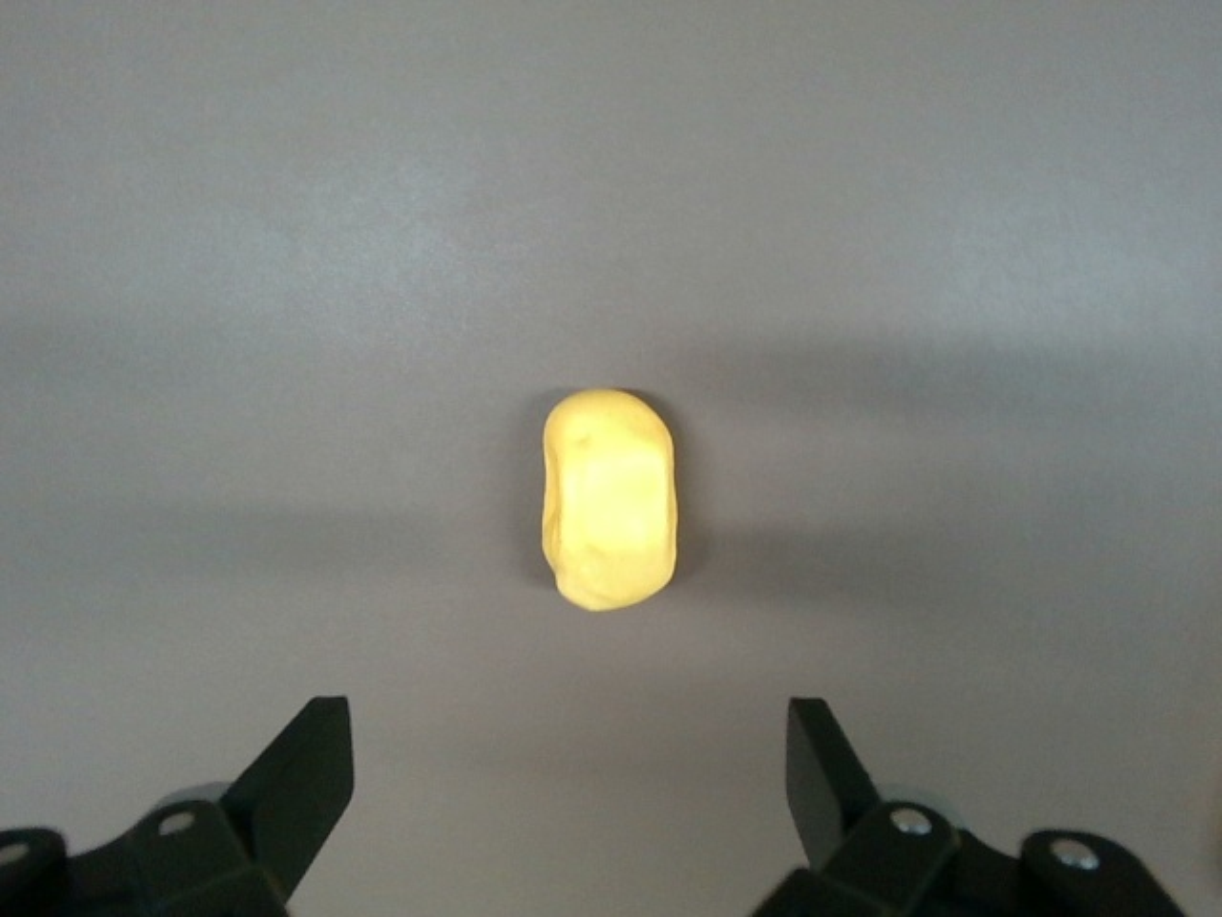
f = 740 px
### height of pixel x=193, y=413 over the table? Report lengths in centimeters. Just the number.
0.0

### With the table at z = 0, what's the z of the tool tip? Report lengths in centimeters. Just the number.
18.0

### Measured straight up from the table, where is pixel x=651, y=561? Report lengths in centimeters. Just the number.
4.9

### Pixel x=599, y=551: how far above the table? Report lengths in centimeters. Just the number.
5.1

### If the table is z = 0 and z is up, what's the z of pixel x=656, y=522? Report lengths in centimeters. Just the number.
4.7

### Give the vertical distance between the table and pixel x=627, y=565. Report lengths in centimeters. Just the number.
5.0

